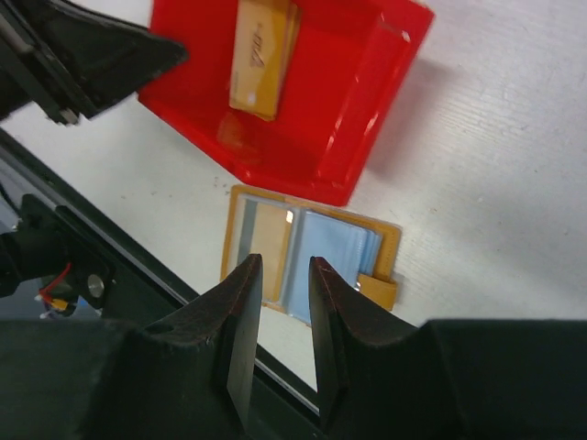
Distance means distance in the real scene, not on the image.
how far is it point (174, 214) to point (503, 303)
approx. 309 mm
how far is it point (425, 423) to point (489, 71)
approx. 260 mm
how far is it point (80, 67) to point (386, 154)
approx. 222 mm
